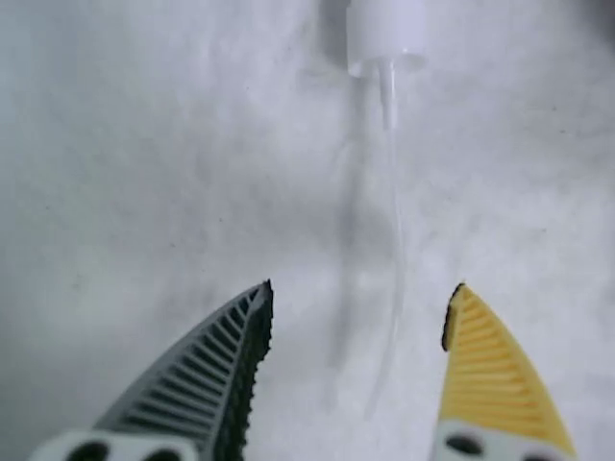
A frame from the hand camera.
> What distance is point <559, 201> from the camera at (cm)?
13.5 cm
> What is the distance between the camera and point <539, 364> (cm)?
14.3 cm
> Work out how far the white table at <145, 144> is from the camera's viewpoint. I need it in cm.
13.5 cm
